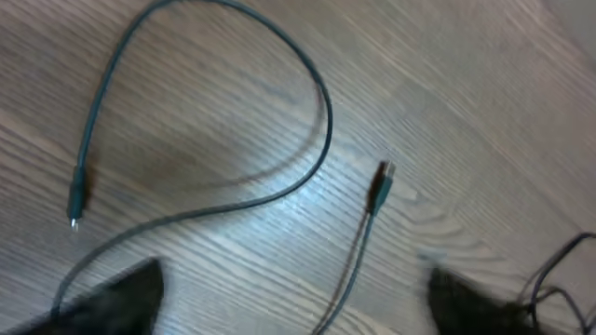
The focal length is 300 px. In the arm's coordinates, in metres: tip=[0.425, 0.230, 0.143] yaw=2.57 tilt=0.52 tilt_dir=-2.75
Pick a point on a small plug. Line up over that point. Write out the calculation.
Small plug: at (77, 184)
Going straight down, the gripper lands at: (238, 205)
Offset right in the picture: about -0.108 m
Offset up in the picture: about 0.018 m
Picture right, in the arm's axes = (cos(yaw), sin(yaw)) = (cos(2.57), sin(2.57)) = (-0.841, 0.541)
Picture up, in the arm's axes = (-sin(yaw), cos(yaw)) = (-0.541, -0.841)
Move = offset right * picture right + offset up * picture up = -0.108 * (-0.841, 0.541) + 0.018 * (-0.541, -0.841) = (0.081, -0.074) m
Goal = tip + move = (0.425, 0.230) + (0.081, -0.074) = (0.506, 0.156) m
Distance to move = sqrt(0.081^2 + (-0.074)^2) = 0.110 m
Lined up already (within 0.02 m)? 0.110 >= 0.02, so no
